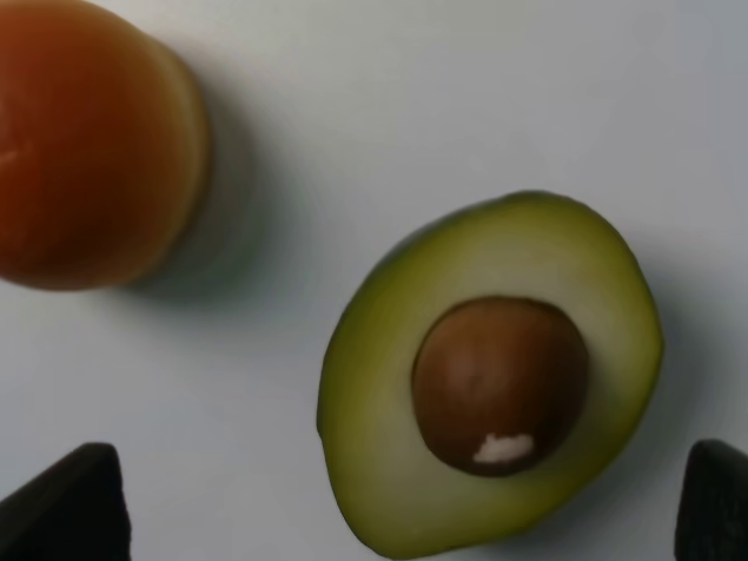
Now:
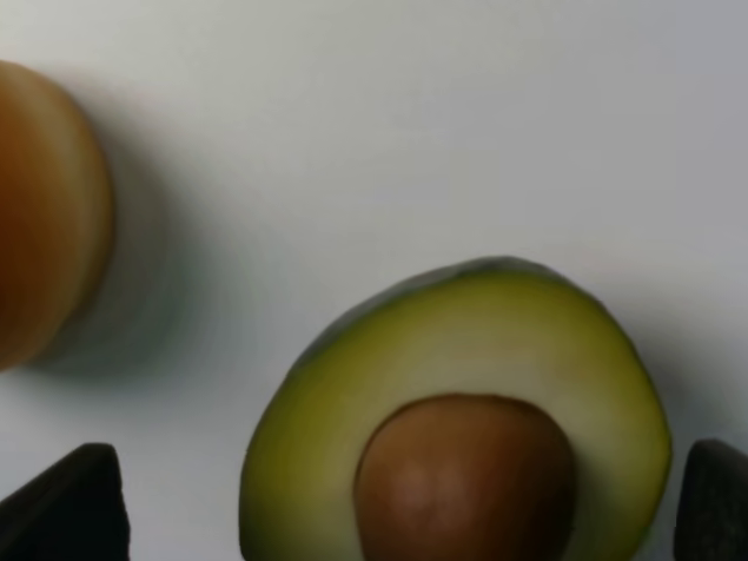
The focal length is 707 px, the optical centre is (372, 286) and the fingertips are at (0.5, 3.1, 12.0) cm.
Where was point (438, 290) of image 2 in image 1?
[491, 211]
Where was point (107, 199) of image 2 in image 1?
[208, 149]
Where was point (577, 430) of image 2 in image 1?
[590, 330]
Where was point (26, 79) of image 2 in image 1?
[154, 44]
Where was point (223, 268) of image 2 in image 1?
[299, 207]
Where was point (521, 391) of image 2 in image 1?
[548, 296]
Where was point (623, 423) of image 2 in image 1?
[626, 325]
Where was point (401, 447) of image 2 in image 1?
[456, 334]
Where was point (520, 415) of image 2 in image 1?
[546, 314]
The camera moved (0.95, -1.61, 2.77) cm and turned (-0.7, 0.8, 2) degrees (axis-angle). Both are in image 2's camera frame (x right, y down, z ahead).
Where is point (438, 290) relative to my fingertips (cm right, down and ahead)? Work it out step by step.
Same point in image 1: (491, 211)
Lens distortion: small
Corrected for the turn = (491, 211) rotated by (0.7, -0.8, -2) degrees = (478, 198)
Shift in y = 198 - 290 = -92 px
Pixels from centre = 198 - 286 = -88 px
Depth = (focal length * move down - pixels from centre * move ahead) / shift = (707 * (-1.61) - (-88) * 2.77) / (-92) = (-1138.27 - (-243.76)) / (-92) = -894.51 / (-92) = 9.7 cm
Right of the camera = (x - centre x) * depth / focal length = (438 - 372) * 9.7 / 707 = 0.9 cm
Down from the camera = (y - centre y) * depth / focal length = (290 - 286) * 9.7 / 707 = 0.1 cm
From the fingertips = (right, down, depth) - fingertips = (0.9, 0.1, 9.7) - (0.5, 3.1, 12.0) = (0.4, -3.0, -2.3) cm
Between the fingers? no
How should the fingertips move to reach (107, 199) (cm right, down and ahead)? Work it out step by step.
Same point in image 1: (208, 149)
Lens distortion: small
Corrected for the turn = (208, 149) rotated by (0.7, -0.8, -2) degrees = (192, 146)
Shift in x = 192 - 107 = 85 px
Pixels from centre = 192 - 372 = -180 px
Depth = (focal length * move right - pixels from centre * move ahead) / shift = (707 * 0.95 - (-180) * 2.77) / 85 = (671.65 - (-498.6)) / 85 = 1170.25 / 85 = 13.8 cm
Right of the camera = (x - centre x) * depth / focal length = (107 - 372) * 13.8 / 707 = -5.2 cm
Down from the camera = (y - centre y) * depth / focal length = (199 - 286) * 13.8 / 707 = -1.7 cm
From the fingertips = (right, down, depth) - fingertips = (-5.2, -1.7, 13.8) - (0.5, 3.1, 12.0) = (-5.7, -4.8, 1.8) cm
Between the fingers? no
